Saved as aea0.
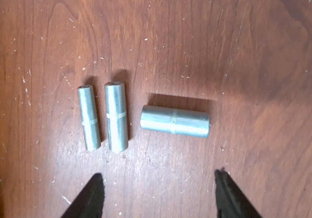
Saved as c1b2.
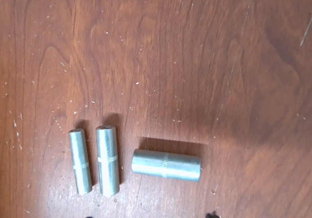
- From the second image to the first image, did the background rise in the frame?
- Yes
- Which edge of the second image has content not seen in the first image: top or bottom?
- Top
